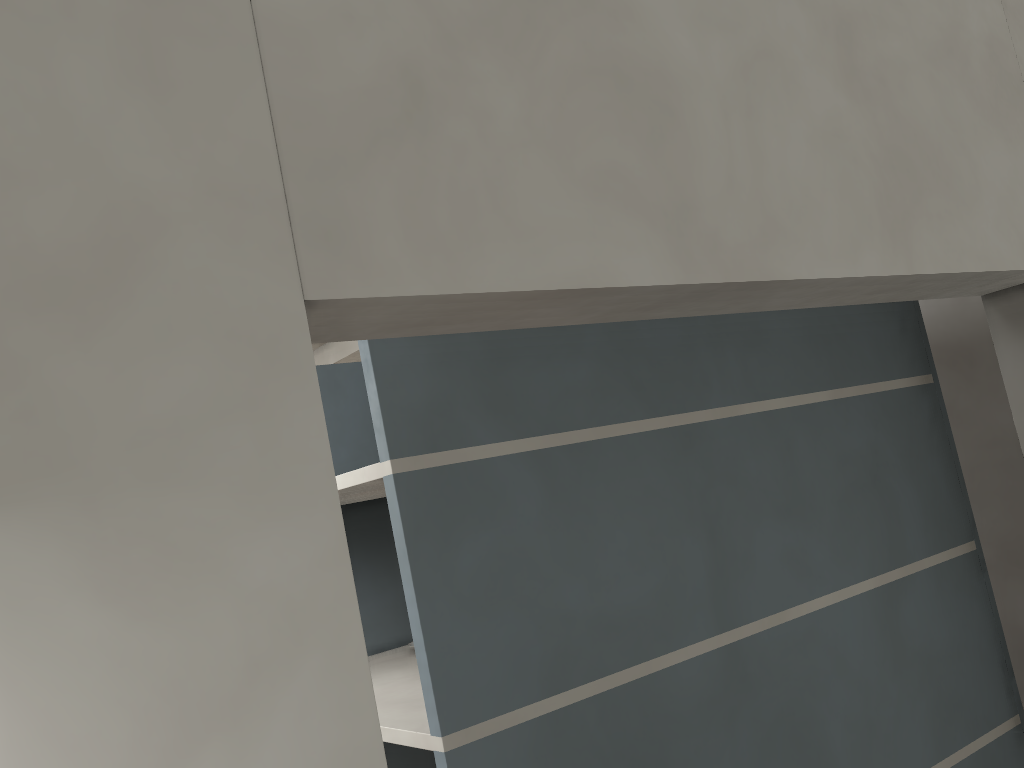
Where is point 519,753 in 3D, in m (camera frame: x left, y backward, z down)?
(-0.014, -1.773, 0.686)

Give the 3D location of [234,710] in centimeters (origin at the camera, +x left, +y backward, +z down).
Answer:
(29.5, -101.3, 34.7)

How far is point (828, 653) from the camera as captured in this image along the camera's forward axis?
2322 millimetres

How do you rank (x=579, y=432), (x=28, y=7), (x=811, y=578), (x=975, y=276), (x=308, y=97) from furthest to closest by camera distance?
(x=811, y=578)
(x=975, y=276)
(x=579, y=432)
(x=308, y=97)
(x=28, y=7)

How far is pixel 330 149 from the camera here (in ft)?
4.032

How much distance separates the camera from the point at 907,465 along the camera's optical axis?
105.45 inches

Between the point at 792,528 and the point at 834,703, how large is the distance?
1.396 ft

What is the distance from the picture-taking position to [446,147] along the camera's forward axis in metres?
1.338

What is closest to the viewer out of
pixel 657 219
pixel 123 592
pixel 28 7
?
pixel 123 592

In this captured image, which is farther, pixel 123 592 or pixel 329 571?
pixel 329 571

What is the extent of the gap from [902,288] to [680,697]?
3.372 ft

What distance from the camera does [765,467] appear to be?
7.659ft

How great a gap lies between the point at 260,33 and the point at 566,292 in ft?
1.811

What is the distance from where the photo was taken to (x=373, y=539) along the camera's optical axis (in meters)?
3.023

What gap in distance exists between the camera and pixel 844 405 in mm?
2570

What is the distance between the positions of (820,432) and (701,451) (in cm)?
45.2

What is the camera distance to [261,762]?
1.018m

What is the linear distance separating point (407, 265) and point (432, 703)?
0.853 metres

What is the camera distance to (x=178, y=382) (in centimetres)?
105.3

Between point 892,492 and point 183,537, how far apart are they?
211.7 cm

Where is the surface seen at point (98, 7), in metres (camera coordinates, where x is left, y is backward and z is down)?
(0.473, -1.092, -0.431)

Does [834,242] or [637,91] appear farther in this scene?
[834,242]

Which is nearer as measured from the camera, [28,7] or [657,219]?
[28,7]
